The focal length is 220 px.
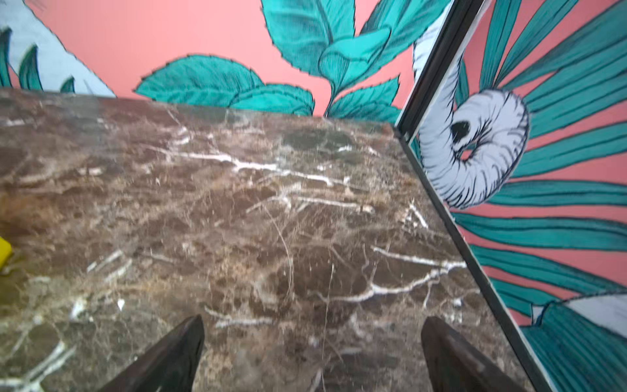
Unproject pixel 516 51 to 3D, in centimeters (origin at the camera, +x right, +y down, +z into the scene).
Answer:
(26.5, -18.1, 28.4)

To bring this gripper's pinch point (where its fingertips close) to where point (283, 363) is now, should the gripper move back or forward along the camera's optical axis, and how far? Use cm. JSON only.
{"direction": "forward", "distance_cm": 8.0}

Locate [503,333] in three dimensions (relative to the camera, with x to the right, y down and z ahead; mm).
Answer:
(187, 120, 213)

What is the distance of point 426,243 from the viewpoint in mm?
267

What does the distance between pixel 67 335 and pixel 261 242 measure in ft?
0.519

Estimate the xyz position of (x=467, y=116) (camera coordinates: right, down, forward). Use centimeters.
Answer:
(25.1, -12.6, 35.2)

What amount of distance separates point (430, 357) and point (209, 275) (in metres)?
0.190

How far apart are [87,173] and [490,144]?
1.720 feet

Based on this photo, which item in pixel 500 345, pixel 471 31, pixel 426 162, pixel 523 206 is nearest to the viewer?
pixel 500 345

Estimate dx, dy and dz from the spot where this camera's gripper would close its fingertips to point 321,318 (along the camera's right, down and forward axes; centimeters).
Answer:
(1.0, 4.9, 10.5)

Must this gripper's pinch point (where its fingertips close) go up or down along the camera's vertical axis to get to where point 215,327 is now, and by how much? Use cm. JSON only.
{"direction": "down", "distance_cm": 4.9}

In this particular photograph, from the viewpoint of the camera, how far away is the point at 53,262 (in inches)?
7.70

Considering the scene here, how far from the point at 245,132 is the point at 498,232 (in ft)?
1.277

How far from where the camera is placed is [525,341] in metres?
0.256

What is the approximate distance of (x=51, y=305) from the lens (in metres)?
0.176

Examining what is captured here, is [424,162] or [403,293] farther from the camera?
[424,162]

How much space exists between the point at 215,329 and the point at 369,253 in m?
0.164

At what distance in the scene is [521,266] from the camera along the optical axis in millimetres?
266

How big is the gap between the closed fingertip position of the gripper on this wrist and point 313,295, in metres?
0.121

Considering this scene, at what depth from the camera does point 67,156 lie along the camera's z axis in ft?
0.893

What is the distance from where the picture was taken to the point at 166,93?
15.15 inches

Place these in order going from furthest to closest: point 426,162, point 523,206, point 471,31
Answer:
1. point 426,162
2. point 471,31
3. point 523,206

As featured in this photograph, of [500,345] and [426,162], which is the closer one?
[500,345]

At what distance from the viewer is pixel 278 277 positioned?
0.216 metres

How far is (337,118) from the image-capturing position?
457 millimetres

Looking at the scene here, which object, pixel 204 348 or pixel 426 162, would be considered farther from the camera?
pixel 426 162

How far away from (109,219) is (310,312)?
0.225m
